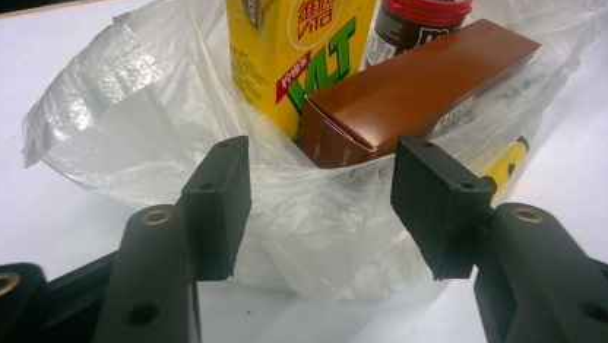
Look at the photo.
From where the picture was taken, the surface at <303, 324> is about 0.145m away.
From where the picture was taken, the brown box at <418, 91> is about 0.177m away.
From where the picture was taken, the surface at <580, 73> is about 0.317m away.
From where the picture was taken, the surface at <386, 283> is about 0.156m away.
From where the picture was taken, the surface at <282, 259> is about 0.144m away.
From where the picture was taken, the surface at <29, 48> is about 0.268m away.
